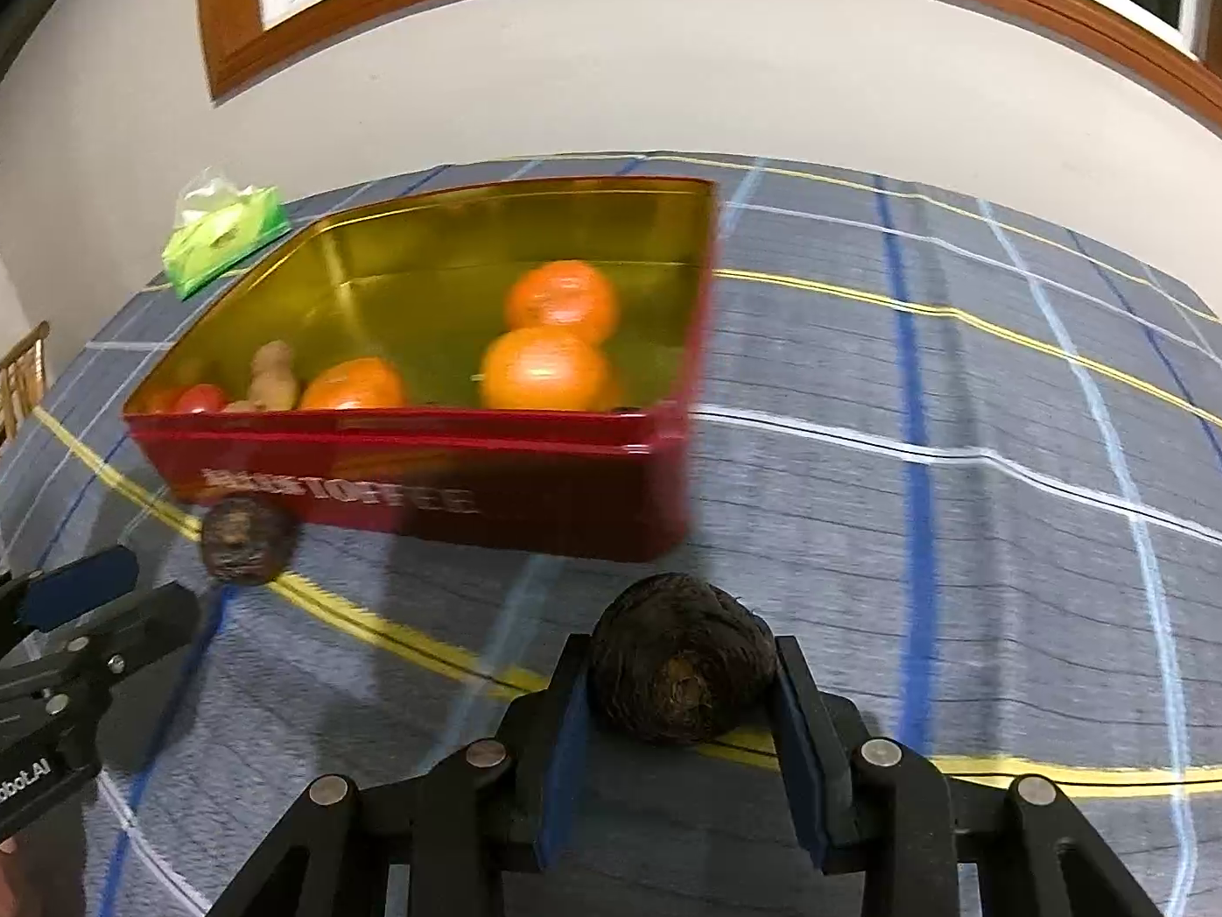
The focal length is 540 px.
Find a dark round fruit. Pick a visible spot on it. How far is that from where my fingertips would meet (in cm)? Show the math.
Where the fingertips would meet: pixel (686, 662), depth ≈ 12.9 cm
Dark round fruit: pixel (681, 659), depth ≈ 10.1 cm
Ahead = object depth - fingertip depth = 10.1 - 12.9 = -2.8 cm
Right of the fingertips ≈ -0.1 cm
Down from the fingertips ≈ -0.8 cm
Distance = √(ahead² + right² + down²) = √((-2.8)² + (-0.1)² + (-0.8)²) = 2.9 cm
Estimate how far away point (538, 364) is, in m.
0.155
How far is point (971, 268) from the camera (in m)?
0.282
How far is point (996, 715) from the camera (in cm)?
11.5
